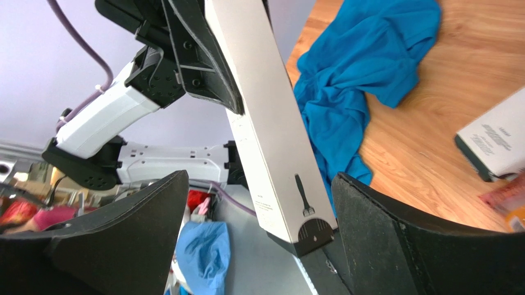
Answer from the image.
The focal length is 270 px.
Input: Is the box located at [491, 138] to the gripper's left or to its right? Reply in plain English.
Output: Confirmed: right.
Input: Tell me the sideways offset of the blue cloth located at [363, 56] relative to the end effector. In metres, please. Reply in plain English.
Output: About 0.175 m to the right.
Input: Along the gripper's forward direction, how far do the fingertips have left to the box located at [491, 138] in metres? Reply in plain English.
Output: Approx. 0.087 m.
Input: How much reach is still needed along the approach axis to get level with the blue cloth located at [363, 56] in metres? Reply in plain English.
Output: That'd be 0.316 m.
